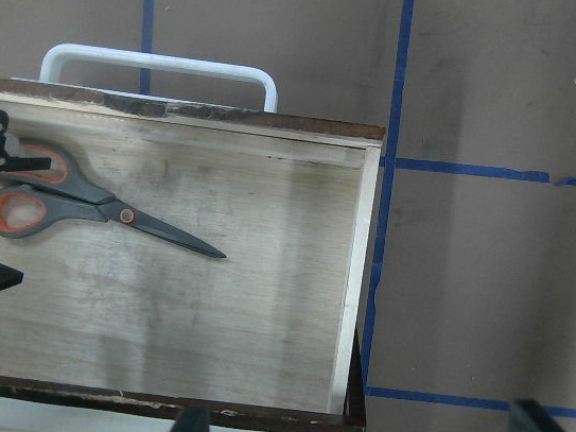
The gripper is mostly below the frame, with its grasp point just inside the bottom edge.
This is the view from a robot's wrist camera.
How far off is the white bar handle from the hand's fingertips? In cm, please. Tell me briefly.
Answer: roughly 32.6 centimeters
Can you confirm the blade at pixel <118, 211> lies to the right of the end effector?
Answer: no
